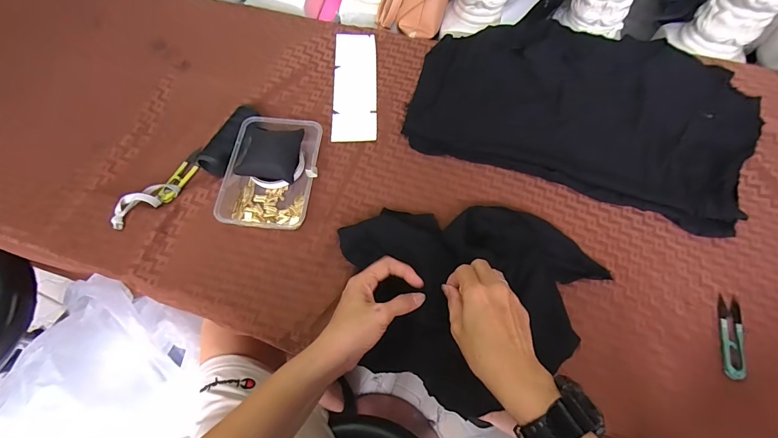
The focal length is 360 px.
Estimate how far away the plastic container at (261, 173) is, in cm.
51.0
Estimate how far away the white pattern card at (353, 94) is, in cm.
60.2
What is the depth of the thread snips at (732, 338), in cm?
42.8
